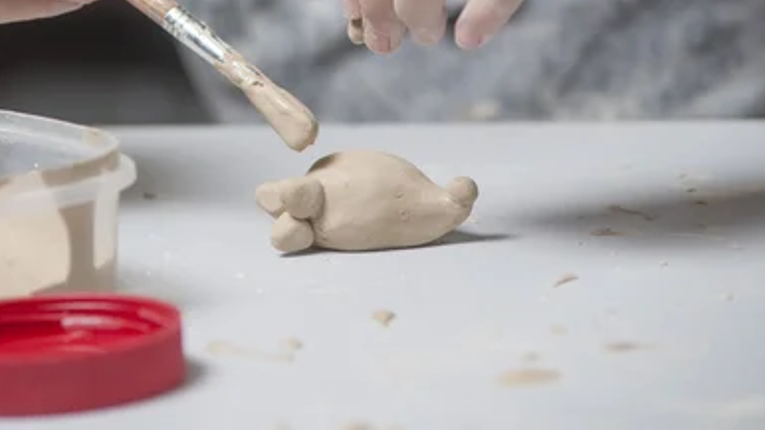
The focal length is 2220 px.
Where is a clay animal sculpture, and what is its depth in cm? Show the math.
Position in the image: (363, 205)
Opposite edges: (260, 207), (474, 201)
Size in the image = √((474 - 260)² + (207 - 201)²) = 214 px
True size ≈ 6.5 cm
Distance = focal length × true size / size in the image = 2220 × 6.5 / 214 = 67.4 cm
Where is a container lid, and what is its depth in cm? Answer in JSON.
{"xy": [44, 355], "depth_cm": 56.2}
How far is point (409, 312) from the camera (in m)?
0.617
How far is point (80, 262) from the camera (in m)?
0.606
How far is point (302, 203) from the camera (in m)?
0.666
